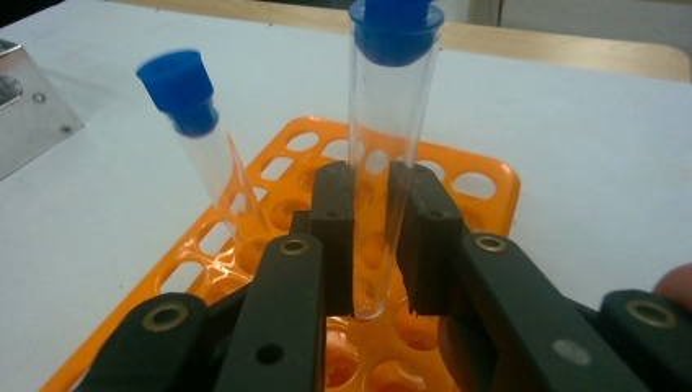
In the photo, is the orange rack at 382,358 right or left of the blue cap at 173,77?
right

Thinking about the orange rack at 382,358, would the blue-capped tube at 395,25 need to go farther away from the camera or closer to the camera to end up in the same spot?
farther

Is the blue-capped tube on the right-hand or left-hand side of the blue cap at 173,77 in this picture?
right

Is a finger opening of 3cm too small for the blue cap at 173,77?
No.

The blue-capped tube won't move. To reach it, does the orange rack at 382,358 go up or down in the image?
up

